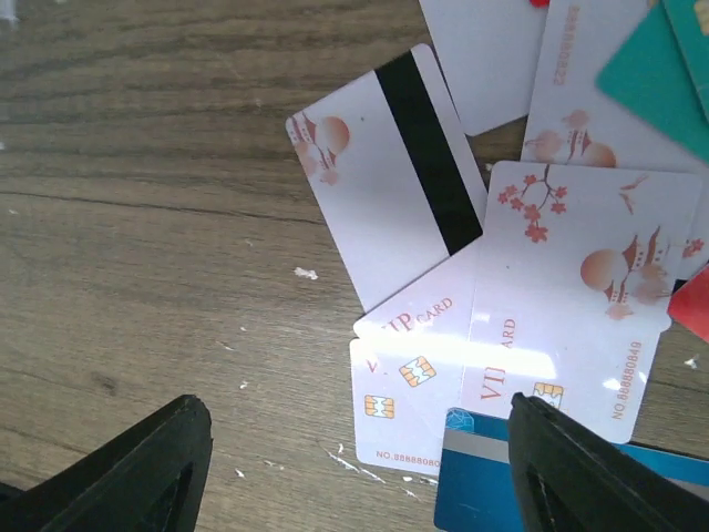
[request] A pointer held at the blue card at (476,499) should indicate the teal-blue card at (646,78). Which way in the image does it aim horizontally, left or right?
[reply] Right.
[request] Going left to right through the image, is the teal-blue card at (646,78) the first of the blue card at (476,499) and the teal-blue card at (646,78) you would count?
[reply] No.
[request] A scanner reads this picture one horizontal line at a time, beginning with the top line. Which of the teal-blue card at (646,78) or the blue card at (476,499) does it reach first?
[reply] The teal-blue card.
